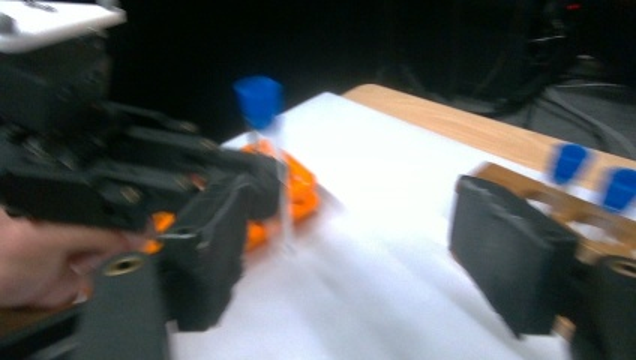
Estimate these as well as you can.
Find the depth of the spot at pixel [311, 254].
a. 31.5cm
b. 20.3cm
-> a
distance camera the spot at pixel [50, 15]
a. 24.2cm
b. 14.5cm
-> b
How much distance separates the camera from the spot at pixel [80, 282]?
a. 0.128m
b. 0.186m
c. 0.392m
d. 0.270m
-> b
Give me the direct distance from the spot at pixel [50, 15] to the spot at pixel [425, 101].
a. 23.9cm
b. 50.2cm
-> b
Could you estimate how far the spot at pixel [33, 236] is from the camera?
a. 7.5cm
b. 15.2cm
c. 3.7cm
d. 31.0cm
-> b
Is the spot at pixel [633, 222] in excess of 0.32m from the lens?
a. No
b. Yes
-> a
